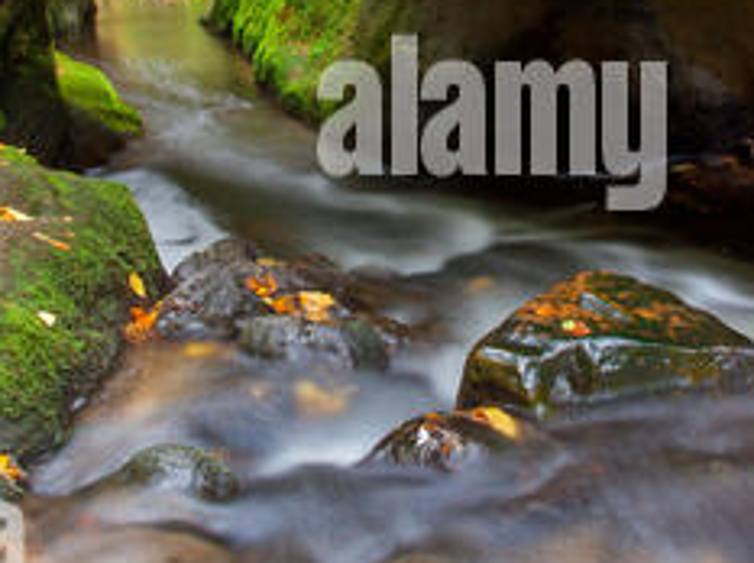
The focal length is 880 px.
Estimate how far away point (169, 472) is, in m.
2.59
